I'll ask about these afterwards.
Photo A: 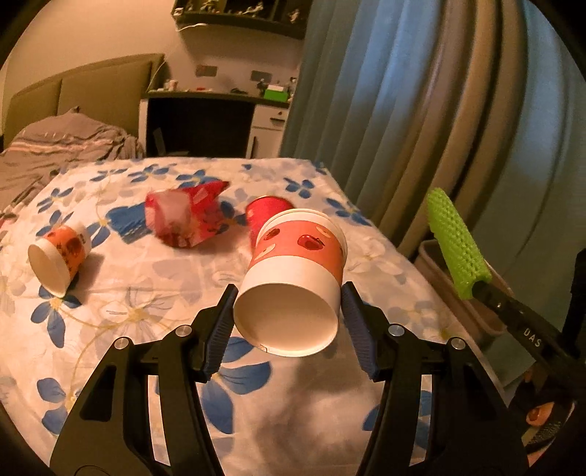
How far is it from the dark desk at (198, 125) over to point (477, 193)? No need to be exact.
1575 mm
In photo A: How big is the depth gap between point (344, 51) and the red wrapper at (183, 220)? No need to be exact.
425 mm
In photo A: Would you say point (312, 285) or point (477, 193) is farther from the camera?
Point (477, 193)
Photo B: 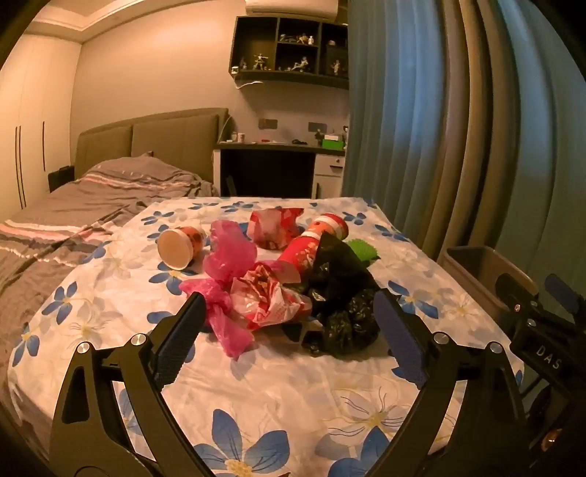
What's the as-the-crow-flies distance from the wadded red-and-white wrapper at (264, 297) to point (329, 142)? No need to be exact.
1761 mm
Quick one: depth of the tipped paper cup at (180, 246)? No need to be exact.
341 mm
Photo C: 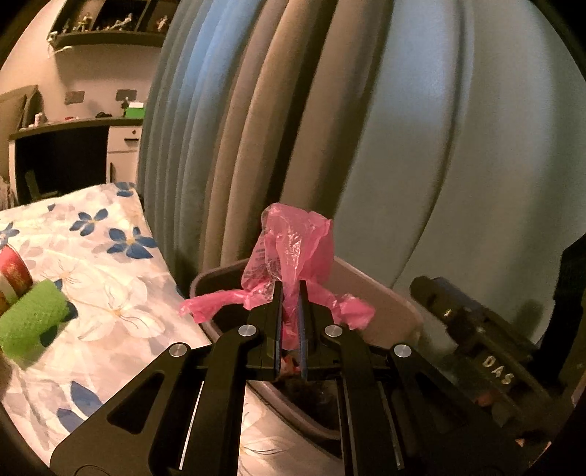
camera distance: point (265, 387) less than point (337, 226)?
Yes
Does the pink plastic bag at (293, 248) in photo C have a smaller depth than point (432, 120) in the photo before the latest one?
Yes
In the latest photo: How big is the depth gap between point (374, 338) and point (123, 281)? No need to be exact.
87 mm
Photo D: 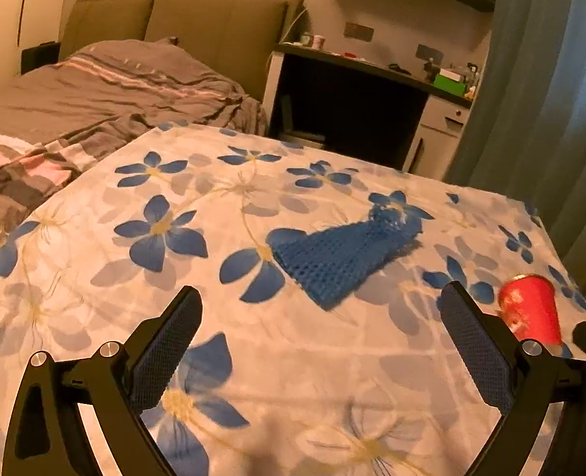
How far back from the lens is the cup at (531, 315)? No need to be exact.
195 mm
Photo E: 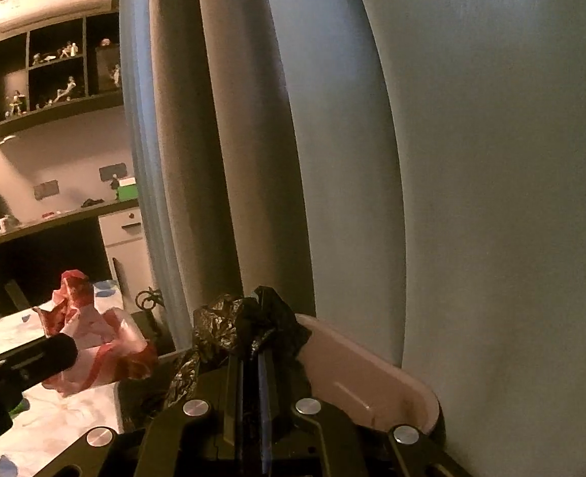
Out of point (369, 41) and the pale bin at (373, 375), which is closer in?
Point (369, 41)
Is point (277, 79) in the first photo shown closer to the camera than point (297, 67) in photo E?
No
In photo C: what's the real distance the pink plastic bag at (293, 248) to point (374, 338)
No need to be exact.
277 mm
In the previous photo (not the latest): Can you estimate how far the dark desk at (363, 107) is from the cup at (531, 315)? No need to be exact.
1364 mm
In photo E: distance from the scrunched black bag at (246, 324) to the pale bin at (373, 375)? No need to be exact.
195 mm
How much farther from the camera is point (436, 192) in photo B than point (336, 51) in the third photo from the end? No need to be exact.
381 mm
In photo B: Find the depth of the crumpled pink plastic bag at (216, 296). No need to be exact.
240 mm
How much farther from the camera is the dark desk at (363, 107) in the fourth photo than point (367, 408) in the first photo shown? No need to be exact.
1187 mm
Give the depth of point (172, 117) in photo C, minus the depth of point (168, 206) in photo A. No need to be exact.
340 mm
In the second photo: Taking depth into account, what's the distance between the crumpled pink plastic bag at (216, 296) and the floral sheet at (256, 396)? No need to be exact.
121 mm
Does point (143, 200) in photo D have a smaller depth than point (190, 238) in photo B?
Yes
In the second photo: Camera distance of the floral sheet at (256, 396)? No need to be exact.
173 mm
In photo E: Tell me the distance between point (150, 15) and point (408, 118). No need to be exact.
338 mm
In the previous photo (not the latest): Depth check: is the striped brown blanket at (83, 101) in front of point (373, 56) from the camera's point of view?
Yes
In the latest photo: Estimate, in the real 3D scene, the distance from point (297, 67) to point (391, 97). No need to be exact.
113 mm
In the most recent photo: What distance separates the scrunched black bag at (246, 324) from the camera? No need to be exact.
120 mm
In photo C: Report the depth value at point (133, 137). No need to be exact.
930 mm
